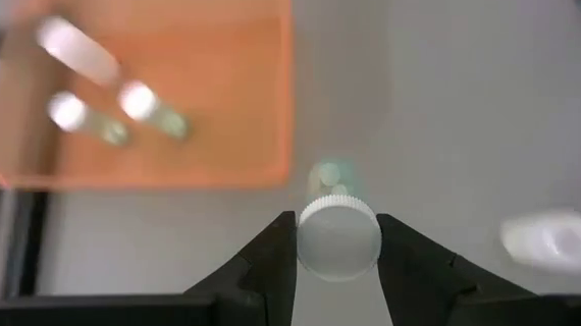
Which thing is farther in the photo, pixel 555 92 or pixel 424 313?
pixel 555 92

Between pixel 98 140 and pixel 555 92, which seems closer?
pixel 555 92

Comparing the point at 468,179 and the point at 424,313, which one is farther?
the point at 468,179

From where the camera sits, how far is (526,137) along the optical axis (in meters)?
0.25

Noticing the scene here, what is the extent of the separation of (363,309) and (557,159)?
0.628 ft

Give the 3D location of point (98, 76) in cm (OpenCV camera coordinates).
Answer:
(-18.8, -8.5, 33.4)

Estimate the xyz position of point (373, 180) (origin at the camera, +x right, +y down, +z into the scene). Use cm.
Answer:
(6.9, 1.5, 26.9)

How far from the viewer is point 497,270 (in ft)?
0.78

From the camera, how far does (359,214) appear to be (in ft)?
0.30

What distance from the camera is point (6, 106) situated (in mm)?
298

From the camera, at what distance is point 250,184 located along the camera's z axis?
0.948ft

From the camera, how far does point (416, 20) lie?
0.953 ft

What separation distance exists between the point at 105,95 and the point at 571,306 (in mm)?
380

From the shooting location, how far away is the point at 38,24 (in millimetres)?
324

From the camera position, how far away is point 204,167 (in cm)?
30.0

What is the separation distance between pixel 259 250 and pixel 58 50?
31.6cm

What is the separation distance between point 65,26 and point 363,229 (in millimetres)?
325

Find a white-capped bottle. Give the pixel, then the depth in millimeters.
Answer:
(335, 233), 92 millimeters
